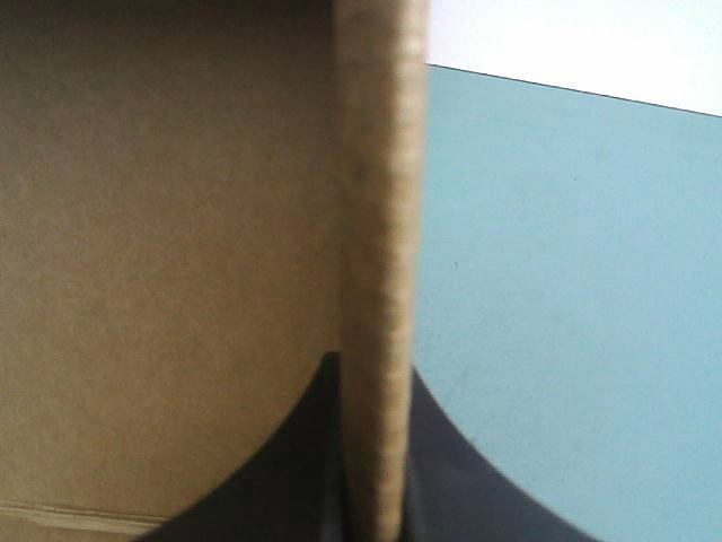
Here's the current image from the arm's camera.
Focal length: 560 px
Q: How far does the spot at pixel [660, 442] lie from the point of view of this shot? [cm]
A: 41.2
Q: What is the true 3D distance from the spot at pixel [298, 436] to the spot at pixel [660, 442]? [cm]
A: 41.6
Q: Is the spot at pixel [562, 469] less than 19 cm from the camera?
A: Nope
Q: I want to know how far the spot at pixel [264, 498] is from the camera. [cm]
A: 6.8
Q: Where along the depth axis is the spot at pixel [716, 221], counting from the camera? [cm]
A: 49.4
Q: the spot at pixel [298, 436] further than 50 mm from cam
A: Yep
